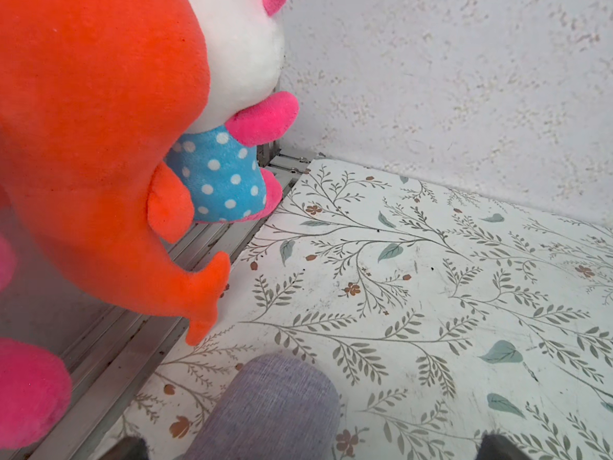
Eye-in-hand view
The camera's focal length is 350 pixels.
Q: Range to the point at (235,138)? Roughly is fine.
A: Approximately 245mm
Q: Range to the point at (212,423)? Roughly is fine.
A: Approximately 170mm
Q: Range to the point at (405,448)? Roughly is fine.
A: Approximately 191mm
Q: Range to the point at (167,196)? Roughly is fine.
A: Approximately 191mm
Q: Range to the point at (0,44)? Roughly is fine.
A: Approximately 111mm
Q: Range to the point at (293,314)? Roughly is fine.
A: Approximately 266mm
